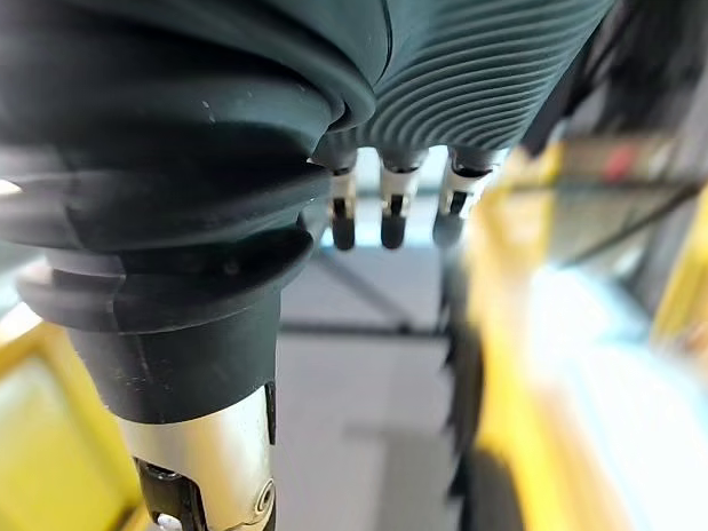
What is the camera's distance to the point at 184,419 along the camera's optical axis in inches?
2.61

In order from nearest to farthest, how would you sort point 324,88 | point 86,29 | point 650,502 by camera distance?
point 86,29, point 324,88, point 650,502

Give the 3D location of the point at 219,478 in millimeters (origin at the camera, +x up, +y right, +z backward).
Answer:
(-43, -27, -68)

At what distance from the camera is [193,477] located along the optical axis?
0.225 ft

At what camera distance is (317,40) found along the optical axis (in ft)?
0.183

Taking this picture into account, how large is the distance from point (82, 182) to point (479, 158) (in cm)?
11.8

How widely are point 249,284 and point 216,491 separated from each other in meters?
0.044

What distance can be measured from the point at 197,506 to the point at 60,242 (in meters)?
0.059

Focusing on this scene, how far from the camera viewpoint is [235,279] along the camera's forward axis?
0.061m

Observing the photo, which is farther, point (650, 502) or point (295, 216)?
point (650, 502)

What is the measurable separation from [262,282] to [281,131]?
0.087 ft

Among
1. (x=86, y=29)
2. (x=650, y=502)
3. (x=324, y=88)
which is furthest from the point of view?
(x=650, y=502)

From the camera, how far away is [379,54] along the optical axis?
0.221 feet

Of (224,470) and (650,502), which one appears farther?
(650,502)

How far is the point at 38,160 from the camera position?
50mm

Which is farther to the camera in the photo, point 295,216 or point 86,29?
point 295,216

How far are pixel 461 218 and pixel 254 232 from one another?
4.99 inches

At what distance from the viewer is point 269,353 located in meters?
0.076

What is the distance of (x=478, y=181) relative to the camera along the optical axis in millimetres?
147

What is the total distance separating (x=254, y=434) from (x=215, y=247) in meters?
0.039

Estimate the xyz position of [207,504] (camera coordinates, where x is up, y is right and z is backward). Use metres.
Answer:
(-0.049, -0.030, -0.070)

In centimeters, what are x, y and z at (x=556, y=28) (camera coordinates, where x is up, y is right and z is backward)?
(4.8, 4.1, -7.4)

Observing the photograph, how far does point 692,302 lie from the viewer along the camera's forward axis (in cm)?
73.2
